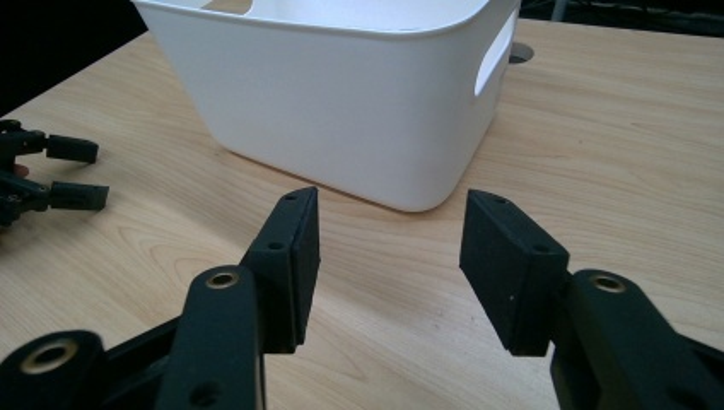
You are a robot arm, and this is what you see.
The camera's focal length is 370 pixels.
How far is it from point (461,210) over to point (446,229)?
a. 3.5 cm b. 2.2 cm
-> b.
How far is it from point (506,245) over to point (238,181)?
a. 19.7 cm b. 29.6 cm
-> b.
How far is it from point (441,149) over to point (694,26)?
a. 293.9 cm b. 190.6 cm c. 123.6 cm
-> b.
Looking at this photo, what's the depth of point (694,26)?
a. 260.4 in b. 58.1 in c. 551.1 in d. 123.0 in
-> b.
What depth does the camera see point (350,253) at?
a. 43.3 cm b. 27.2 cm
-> b.
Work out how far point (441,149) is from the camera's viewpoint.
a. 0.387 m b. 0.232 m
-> b.
